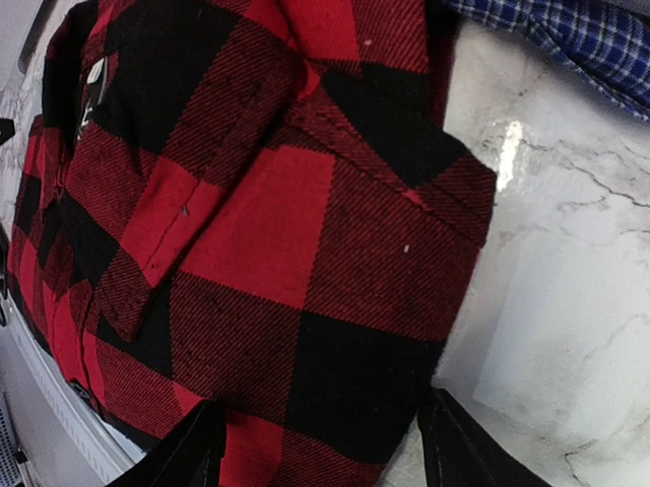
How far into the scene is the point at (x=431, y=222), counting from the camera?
0.075 m
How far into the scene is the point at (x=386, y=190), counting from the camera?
0.075 m
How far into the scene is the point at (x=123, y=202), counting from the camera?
0.090 m
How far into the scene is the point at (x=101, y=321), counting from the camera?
0.105 m
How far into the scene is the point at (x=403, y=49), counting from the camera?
0.073 m
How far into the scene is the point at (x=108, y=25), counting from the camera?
0.098 m
